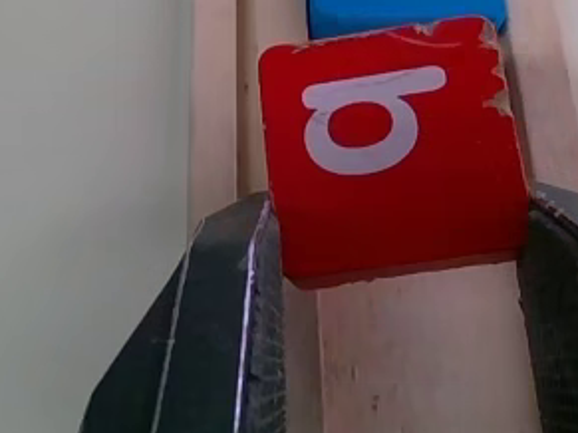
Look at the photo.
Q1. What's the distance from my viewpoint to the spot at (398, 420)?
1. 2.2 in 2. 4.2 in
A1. 2

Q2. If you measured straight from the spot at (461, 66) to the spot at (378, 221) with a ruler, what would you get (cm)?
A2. 2.3 cm

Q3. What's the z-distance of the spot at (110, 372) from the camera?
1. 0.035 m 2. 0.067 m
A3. 2

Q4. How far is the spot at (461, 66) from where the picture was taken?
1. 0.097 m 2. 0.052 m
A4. 1

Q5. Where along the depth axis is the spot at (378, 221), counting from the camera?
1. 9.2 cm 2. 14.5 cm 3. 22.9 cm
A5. 1

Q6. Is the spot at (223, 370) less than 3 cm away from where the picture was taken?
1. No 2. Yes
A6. 1

